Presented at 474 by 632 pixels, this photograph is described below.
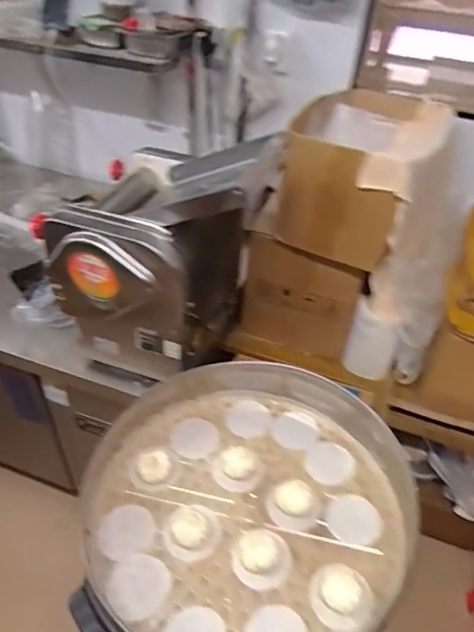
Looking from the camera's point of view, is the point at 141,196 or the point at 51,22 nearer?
the point at 141,196

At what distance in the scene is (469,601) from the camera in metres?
1.344

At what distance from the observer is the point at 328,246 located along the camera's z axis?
105.3 cm

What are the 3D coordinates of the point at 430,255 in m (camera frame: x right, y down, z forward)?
(0.494, -0.152, 1.218)

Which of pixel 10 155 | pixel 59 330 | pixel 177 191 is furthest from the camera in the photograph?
pixel 10 155

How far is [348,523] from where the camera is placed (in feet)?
2.480

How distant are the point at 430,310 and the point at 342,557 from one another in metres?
0.600

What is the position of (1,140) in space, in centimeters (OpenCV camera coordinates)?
(-81.9, -60.5, 171.2)

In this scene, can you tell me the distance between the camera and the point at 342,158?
0.897 metres

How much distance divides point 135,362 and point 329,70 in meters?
0.862

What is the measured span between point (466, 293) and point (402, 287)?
23.3 centimetres

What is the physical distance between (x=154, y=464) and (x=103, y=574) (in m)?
0.176

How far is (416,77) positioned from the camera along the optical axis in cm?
193.3

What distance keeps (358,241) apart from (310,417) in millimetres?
384

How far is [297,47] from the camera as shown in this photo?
1.166m

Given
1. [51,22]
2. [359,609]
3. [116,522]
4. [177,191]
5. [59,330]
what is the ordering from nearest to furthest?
[359,609] → [116,522] → [177,191] → [59,330] → [51,22]

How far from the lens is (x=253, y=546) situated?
2.261 feet

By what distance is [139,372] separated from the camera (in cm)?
98.4

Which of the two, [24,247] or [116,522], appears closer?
[116,522]

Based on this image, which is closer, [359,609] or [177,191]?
[359,609]

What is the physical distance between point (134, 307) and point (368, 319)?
22.77 inches

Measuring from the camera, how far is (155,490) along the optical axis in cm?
78.1

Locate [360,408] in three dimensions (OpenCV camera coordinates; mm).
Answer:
(235, 178, 892)
